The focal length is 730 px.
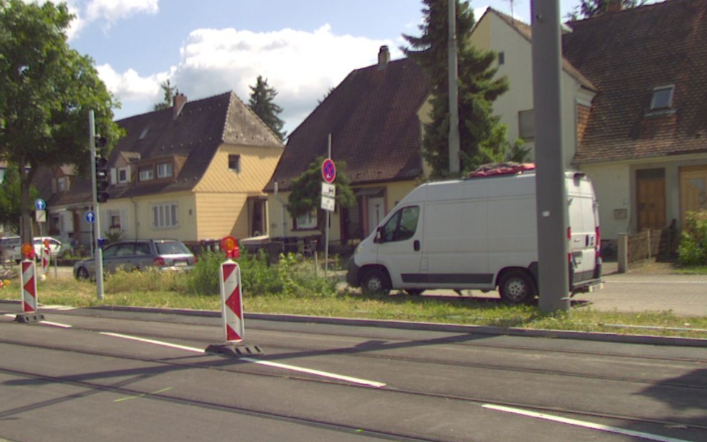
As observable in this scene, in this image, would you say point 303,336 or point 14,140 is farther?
point 14,140

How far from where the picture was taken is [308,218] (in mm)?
29959

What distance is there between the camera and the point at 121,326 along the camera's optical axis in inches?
533

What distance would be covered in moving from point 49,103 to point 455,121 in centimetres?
1390

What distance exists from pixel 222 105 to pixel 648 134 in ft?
81.7

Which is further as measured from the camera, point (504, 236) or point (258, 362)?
point (504, 236)

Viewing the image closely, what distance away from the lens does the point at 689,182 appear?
2624cm

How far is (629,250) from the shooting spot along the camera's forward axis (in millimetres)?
21278

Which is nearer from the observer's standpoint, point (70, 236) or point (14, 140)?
point (14, 140)

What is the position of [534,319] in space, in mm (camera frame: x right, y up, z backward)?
(2892, -1579, -12573)

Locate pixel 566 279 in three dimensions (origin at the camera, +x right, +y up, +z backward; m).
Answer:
(3.04, -0.84, -11.30)

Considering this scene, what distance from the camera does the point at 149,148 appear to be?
46.1 m

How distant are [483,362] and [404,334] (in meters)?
2.61

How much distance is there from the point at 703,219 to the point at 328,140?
1758cm

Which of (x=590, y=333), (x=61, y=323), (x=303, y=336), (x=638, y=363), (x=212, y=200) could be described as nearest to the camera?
(x=638, y=363)

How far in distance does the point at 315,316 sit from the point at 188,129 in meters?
33.8

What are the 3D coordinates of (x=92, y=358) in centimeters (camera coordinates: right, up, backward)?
(-366, -188, -973)

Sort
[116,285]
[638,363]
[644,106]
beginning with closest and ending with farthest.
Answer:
[638,363], [116,285], [644,106]

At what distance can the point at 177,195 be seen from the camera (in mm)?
39582

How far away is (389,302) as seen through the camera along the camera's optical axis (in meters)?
15.0

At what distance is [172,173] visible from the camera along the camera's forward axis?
45.5 m

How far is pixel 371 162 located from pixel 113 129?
1224cm

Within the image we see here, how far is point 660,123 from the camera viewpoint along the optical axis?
27297mm
